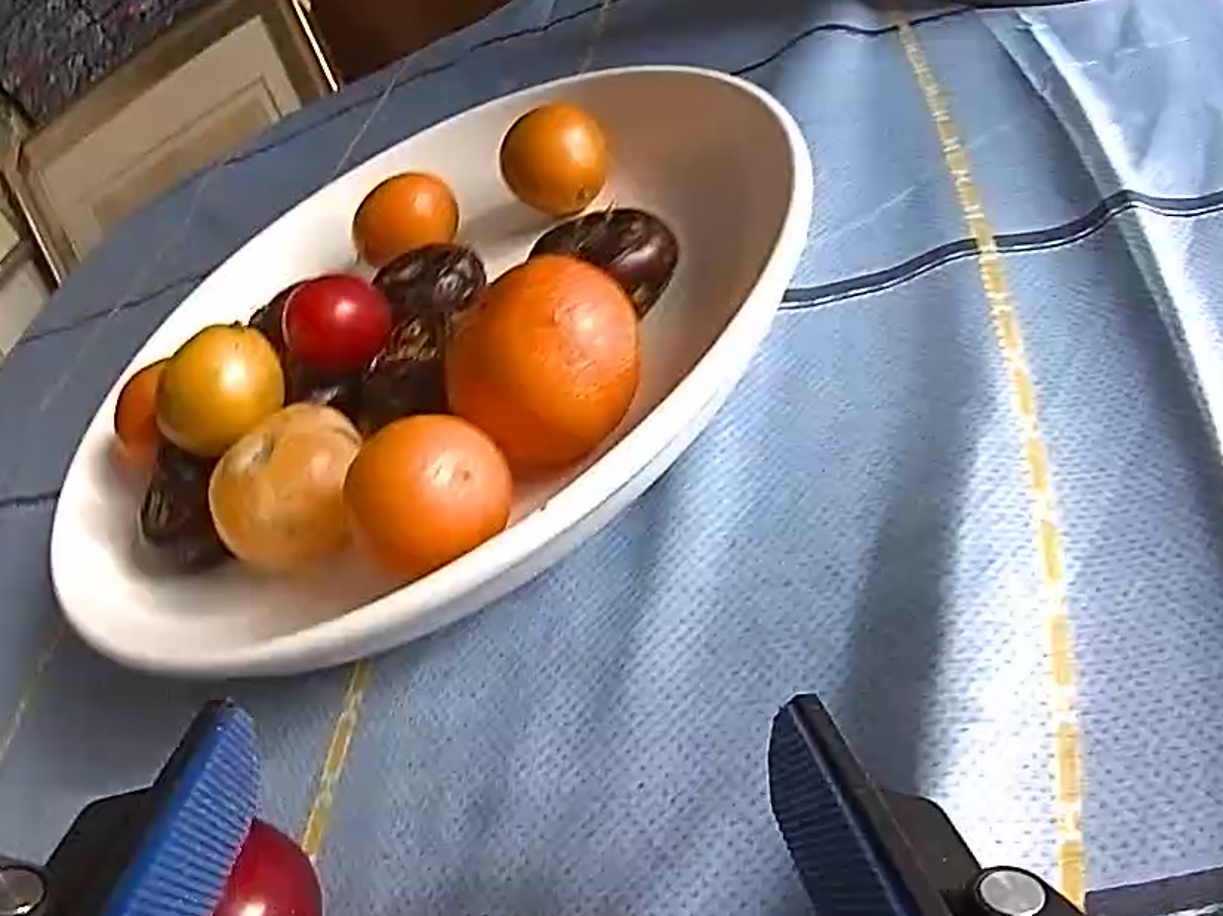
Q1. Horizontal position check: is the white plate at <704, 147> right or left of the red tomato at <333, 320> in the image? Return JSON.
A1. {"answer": "right"}

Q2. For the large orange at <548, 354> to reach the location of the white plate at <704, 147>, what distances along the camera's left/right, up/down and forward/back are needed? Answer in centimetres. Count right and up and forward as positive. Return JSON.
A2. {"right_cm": 5, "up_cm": 8, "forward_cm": 8}

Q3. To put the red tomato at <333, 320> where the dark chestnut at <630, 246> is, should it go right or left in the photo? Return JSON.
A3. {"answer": "right"}

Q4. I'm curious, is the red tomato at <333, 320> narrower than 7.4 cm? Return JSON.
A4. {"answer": true}

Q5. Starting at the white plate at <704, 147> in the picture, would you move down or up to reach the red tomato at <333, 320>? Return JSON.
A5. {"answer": "down"}

